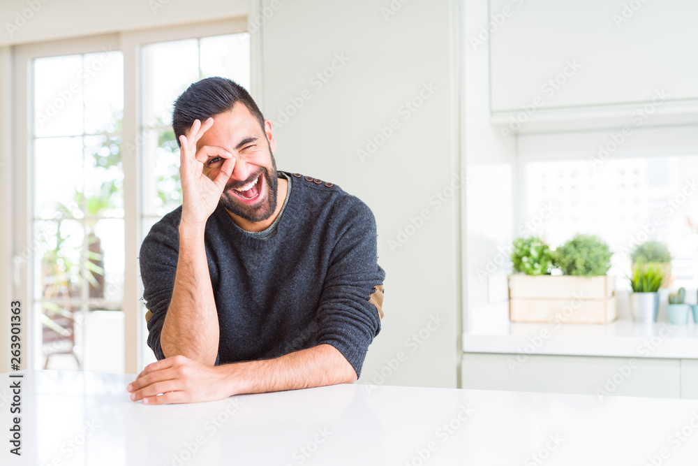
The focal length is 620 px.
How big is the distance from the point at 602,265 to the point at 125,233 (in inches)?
77.1

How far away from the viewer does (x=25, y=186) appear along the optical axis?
2.91 meters

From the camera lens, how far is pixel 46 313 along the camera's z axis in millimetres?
2916

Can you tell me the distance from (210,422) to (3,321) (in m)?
2.54

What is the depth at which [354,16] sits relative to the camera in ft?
6.76

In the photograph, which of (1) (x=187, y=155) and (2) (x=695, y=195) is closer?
(1) (x=187, y=155)

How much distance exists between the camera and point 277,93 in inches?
84.6

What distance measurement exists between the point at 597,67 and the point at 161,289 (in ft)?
5.18

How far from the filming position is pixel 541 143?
8.29 feet

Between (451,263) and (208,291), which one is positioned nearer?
(208,291)

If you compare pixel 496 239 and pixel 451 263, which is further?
pixel 496 239

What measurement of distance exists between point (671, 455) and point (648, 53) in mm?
1686

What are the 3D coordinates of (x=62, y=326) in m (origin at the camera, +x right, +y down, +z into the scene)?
(-1.34, 0.44, 2.89)

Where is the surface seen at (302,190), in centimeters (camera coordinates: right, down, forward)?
(-11, -10, 142)

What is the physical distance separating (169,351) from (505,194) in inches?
62.8

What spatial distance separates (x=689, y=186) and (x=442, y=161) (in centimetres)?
107

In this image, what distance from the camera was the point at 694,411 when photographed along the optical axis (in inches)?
33.4

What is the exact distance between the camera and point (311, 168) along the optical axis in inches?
83.2

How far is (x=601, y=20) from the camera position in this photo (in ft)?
6.75

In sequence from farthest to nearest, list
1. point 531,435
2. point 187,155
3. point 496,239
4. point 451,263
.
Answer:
point 496,239
point 451,263
point 187,155
point 531,435

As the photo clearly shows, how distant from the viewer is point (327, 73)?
2098 millimetres

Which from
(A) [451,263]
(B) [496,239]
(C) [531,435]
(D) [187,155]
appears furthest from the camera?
(B) [496,239]

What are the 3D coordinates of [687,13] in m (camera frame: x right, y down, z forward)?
(1.09, -0.70, 1.99)
